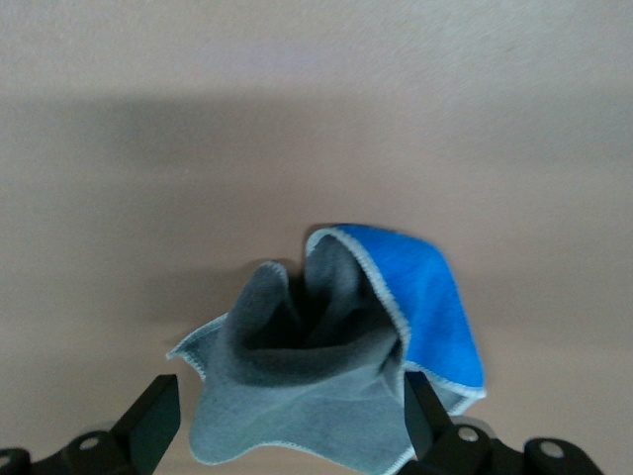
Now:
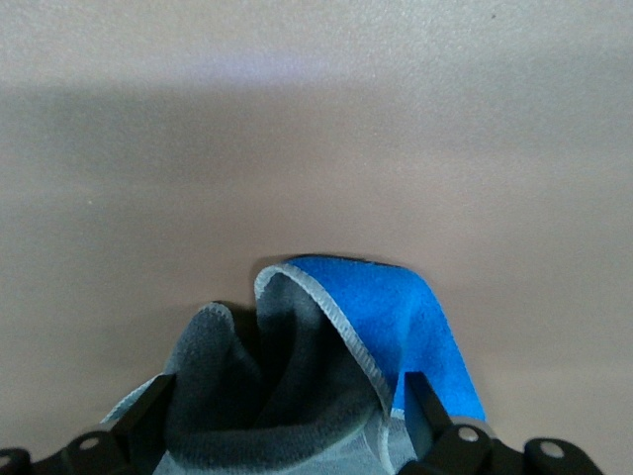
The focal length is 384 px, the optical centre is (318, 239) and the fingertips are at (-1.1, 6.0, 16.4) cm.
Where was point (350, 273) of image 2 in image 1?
[383, 239]
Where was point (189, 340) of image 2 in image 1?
[250, 286]
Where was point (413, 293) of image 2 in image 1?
[431, 260]
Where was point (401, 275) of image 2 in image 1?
[422, 245]
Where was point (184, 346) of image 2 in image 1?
[246, 290]
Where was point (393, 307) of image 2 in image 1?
[414, 267]
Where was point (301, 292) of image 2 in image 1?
[343, 250]
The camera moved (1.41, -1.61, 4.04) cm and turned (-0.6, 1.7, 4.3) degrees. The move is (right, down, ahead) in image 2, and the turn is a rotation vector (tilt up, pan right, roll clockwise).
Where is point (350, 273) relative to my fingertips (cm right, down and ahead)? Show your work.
Match in image 1: (383, 239)
Lens distortion: small
With the camera's turn undone = (383, 239) rotated by (0.6, -1.7, -4.3) degrees = (371, 231)
Parallax in y = 231 - 273 = -42 px
Pixels from centre = 231 - 239 = -8 px
Depth = (focal length * move down - pixels from centre * move ahead) / parallax = (384 * (-1.61) - (-8) * 4.04) / (-42) = (-618.24 - (-32.32)) / (-42) = -585.92 / (-42) = 14.0 cm
Right of the camera = (x - centre x) * depth / focal length = (350 - 318) * 14.0 / 384 = 1.2 cm
Down from the camera = (y - centre y) * depth / focal length = (273 - 239) * 14.0 / 384 = 1.2 cm
Offset = (right, down, depth) - fingertips = (1.2, 1.2, 14.0) - (-1.1, 6.0, 16.4) = (2.3, -4.8, -2.4) cm
Between the fingers? no
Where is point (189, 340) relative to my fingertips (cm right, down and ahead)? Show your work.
Match in image 1: (250, 286)
Lens distortion: small
With the camera's turn undone = (250, 286) rotated by (0.6, -1.7, -4.3) degrees = (242, 288)
Parallax in x = 242 - 189 = 53 px
Pixels from centre = 242 - 318 = -76 px
Depth = (focal length * move right - pixels from centre * move ahead) / parallax = (384 * 1.41 - (-76) * 4.04) / 53 = (541.44 - (-307.04)) / 53 = 848.48 / 53 = 16.0 cm
Right of the camera = (x - centre x) * depth / focal length = (189 - 318) * 16.0 / 384 = -5.4 cm
Down from the camera = (y - centre y) * depth / focal length = (340 - 239) * 16.0 / 384 = 4.2 cm
Offset = (right, down, depth) - fingertips = (-5.4, 4.2, 16.0) - (-1.1, 6.0, 16.4) = (-4.3, -1.8, -0.4) cm
Between the fingers? maybe
